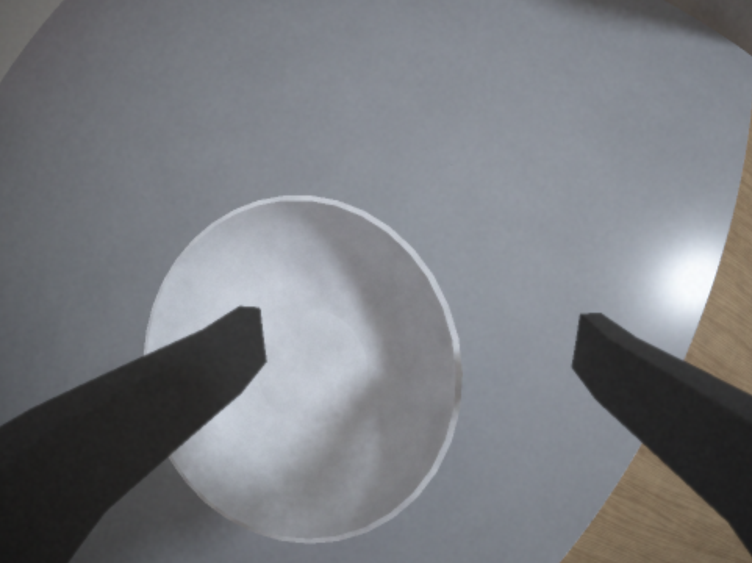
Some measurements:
Left or right: where is pixel x=349, y=119 relative to the jaws?
Answer: left
Left or right: where is the bowl at x=327, y=372 relative to the jaws?
Answer: left
Left or right: where is pixel x=363, y=557 relative to the jaws?
Answer: left
Left or right: where is pixel x=207, y=476 relative to the jaws?
Answer: left
